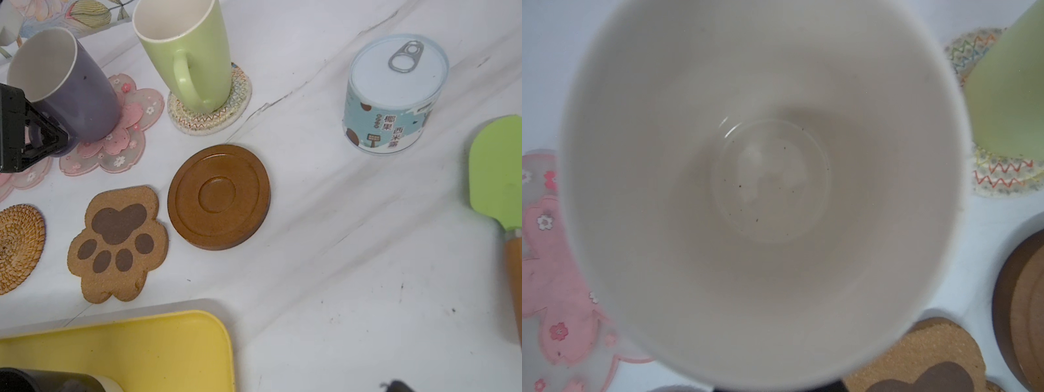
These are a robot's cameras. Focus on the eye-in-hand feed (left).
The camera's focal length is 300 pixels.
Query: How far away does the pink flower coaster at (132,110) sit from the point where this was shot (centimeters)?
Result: about 39.5 cm
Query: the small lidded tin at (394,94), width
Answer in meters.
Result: about 0.072 m
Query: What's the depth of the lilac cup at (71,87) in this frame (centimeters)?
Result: about 31.4 cm
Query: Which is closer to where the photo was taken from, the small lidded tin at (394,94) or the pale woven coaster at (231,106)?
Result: the small lidded tin
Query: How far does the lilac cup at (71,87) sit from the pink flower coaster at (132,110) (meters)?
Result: about 0.090 m
